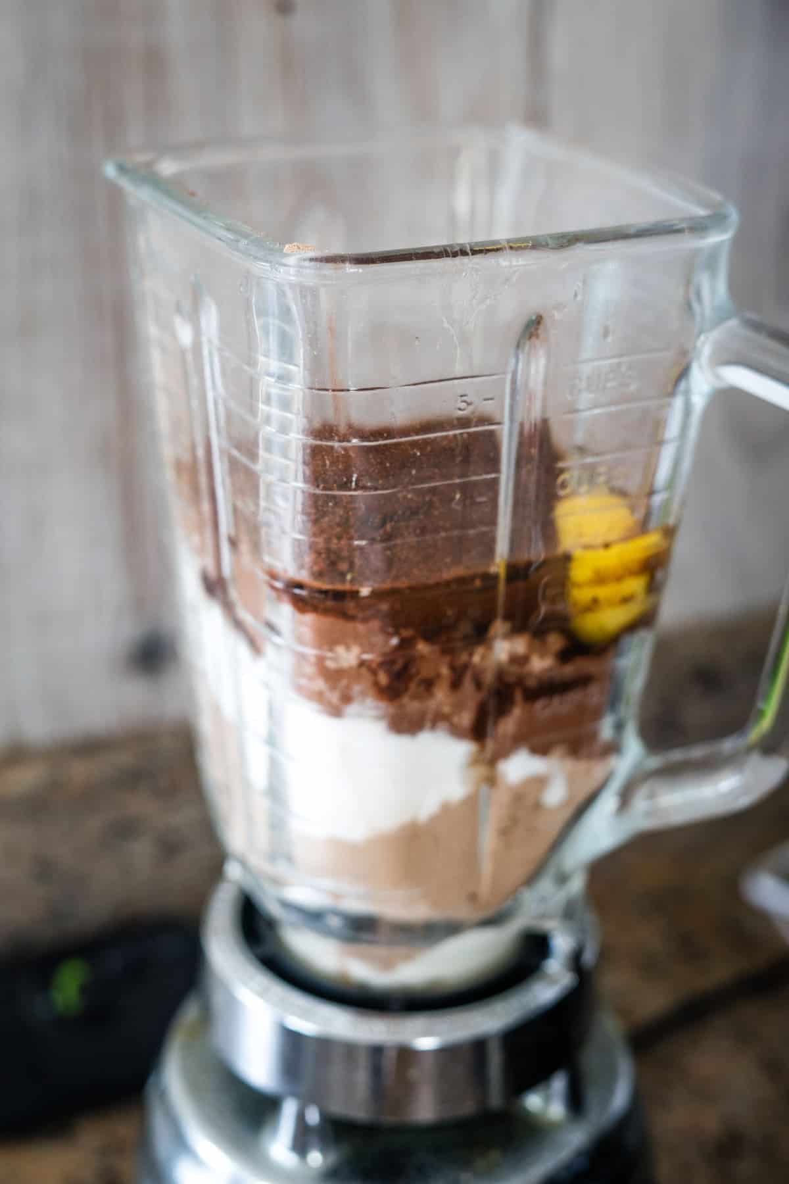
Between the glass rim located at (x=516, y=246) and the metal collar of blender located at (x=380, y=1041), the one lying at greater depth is the metal collar of blender.
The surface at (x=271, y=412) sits 43.2 centimeters from the camera.
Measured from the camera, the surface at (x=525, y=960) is 52.1 centimeters away.
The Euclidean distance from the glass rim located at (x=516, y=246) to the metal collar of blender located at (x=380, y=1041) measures 21.0 centimeters.
